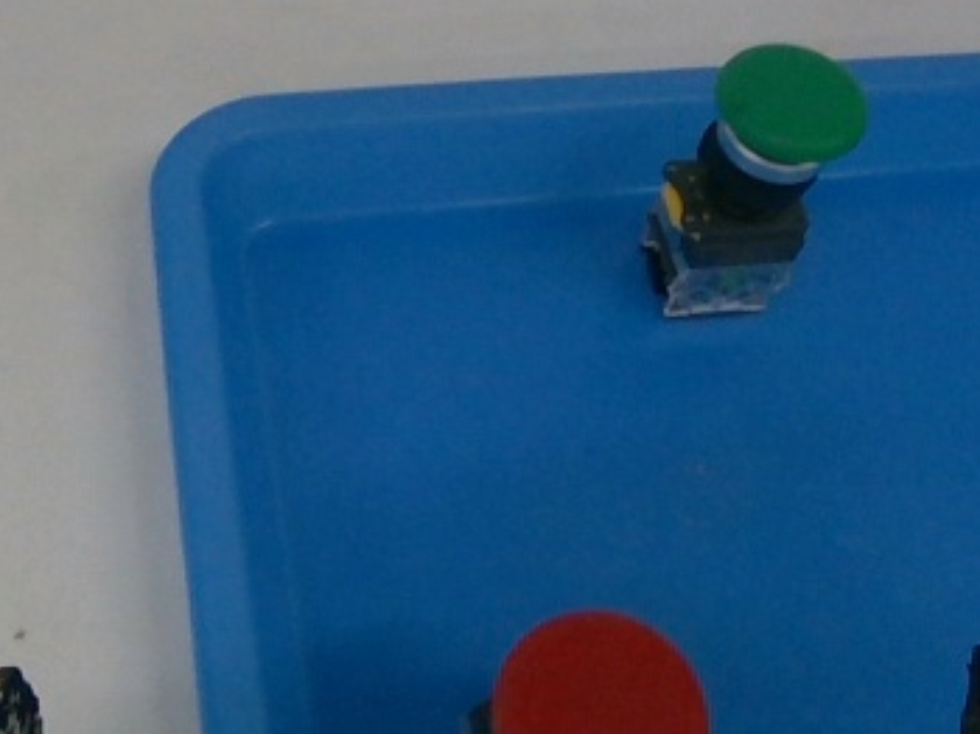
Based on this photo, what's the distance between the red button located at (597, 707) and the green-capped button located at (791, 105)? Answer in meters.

0.162m

